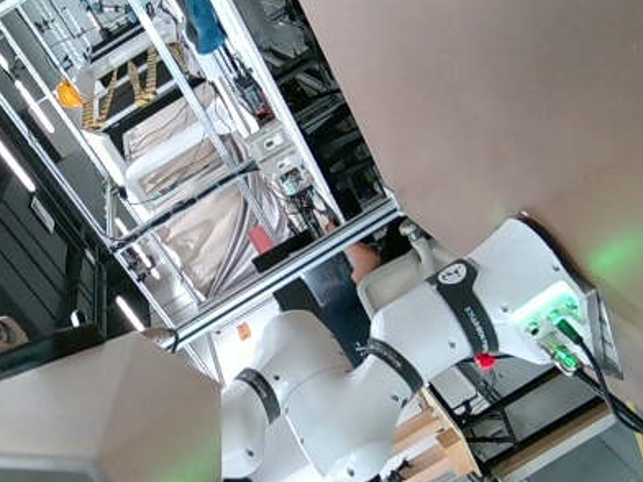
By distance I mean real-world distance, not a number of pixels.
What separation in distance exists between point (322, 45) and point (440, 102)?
1.866 ft

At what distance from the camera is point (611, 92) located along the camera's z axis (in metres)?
0.573

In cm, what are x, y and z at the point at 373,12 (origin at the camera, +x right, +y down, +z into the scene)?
(7.7, -35.4, 101.9)

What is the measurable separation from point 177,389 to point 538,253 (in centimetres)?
74.3

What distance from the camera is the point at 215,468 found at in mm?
161

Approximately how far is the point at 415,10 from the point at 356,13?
0.856ft

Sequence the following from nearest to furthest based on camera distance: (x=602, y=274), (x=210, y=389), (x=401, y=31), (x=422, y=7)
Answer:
(x=210, y=389) → (x=602, y=274) → (x=422, y=7) → (x=401, y=31)

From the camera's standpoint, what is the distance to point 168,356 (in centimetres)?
21.0

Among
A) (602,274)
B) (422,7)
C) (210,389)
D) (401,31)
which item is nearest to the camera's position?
(210,389)

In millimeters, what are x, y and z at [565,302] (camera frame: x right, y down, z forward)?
(309, 80, 844)

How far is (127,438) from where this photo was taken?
11.9cm

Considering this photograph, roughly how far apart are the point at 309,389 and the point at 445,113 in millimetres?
451

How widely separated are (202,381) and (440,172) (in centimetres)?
100.8

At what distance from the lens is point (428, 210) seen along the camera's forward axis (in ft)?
4.567

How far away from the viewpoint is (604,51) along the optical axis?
553mm

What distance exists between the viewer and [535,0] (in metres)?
0.602

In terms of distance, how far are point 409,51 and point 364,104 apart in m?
0.437

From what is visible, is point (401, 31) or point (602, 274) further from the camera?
point (401, 31)

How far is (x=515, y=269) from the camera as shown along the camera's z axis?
2.791 ft

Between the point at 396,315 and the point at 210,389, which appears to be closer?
the point at 210,389

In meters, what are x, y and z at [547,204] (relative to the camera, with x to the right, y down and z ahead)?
(0.276, -0.044, 0.820)

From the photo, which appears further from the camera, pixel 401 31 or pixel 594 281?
pixel 401 31

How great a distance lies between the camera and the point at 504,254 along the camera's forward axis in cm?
86.7
